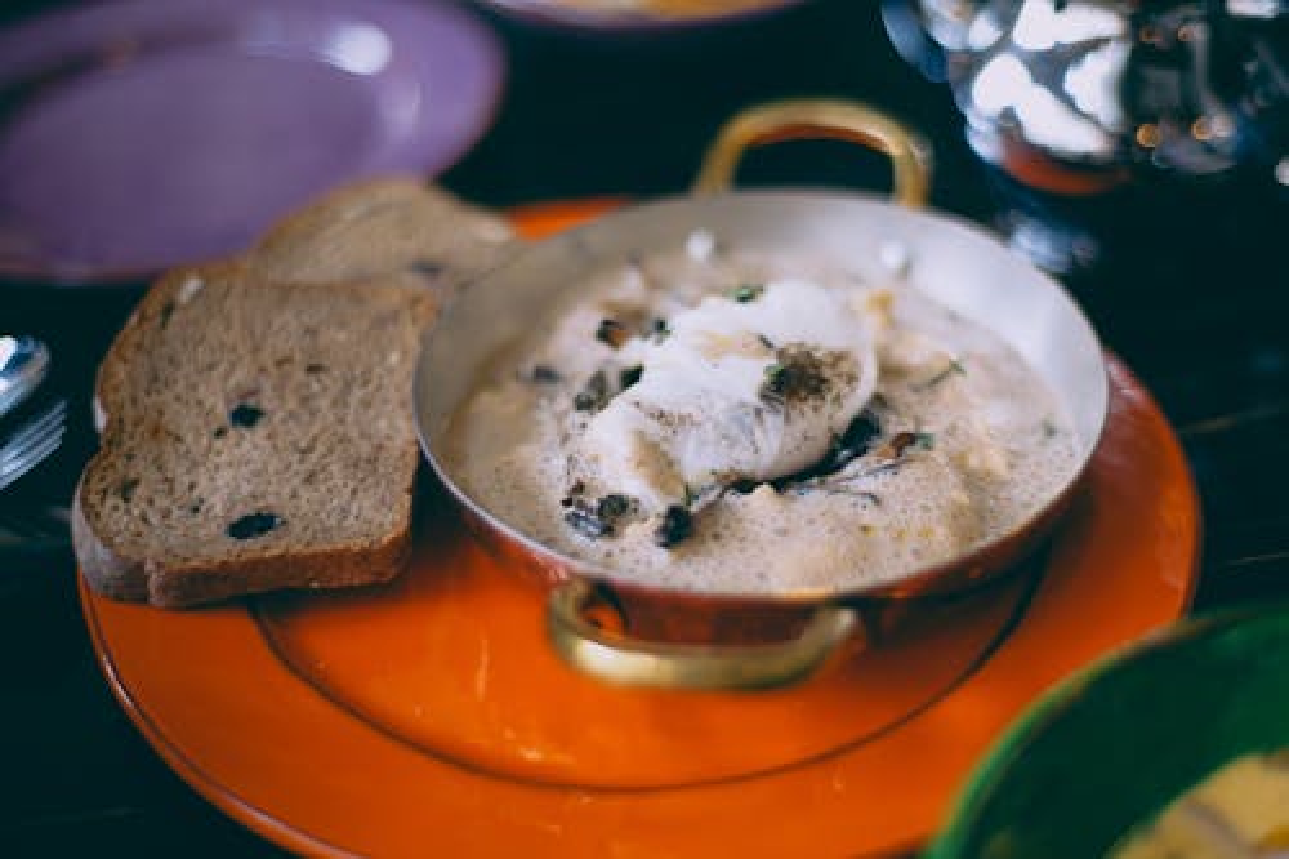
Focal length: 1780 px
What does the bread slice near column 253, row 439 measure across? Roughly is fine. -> 9 centimetres
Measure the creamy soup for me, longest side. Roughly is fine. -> 15 centimetres
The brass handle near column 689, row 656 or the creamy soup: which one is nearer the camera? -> the brass handle
